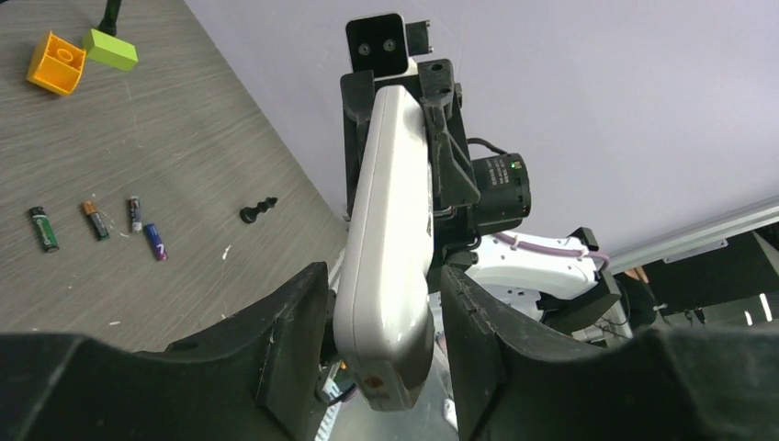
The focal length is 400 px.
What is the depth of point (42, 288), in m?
0.345
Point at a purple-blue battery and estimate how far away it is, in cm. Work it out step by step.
Pixel: (152, 234)
Edges: (147, 224), (163, 259)
Size in pixels = sqrt((163 - 147)^2 + (259 - 224)^2) = 38 px
Real size ≈ 4.3 cm
Depth = focal length * real size / size in pixels = 400 * 4.3 / 38 = 45.3 cm
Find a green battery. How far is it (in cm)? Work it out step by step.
Pixel: (44, 231)
Edges: (35, 206), (52, 252)
Size in pixels = sqrt((52 - 35)^2 + (252 - 206)^2) = 49 px
Real size ≈ 4.6 cm
Depth = focal length * real size / size in pixels = 400 * 4.6 / 49 = 37.6 cm
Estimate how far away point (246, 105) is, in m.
0.703
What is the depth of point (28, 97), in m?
0.399
